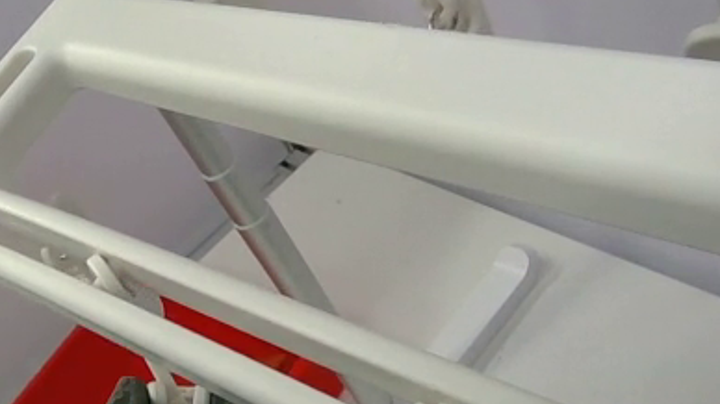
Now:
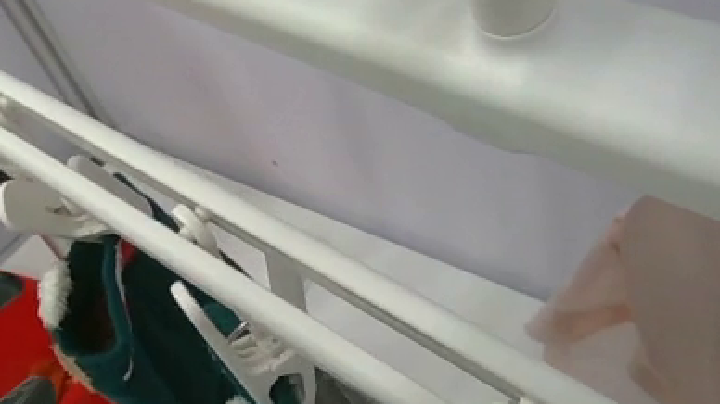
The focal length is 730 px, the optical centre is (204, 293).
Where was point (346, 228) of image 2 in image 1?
[571, 244]
